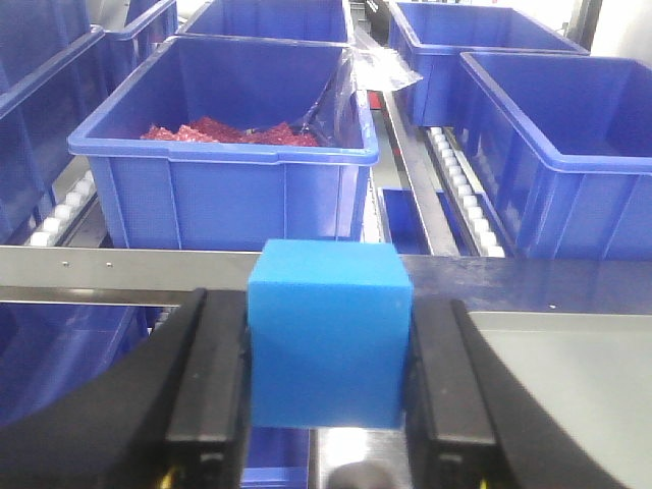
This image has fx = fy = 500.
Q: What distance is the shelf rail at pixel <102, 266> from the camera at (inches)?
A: 25.7
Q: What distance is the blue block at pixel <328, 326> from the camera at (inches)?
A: 4.1
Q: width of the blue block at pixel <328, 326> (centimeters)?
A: 3.3
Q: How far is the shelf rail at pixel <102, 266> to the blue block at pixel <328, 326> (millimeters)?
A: 616
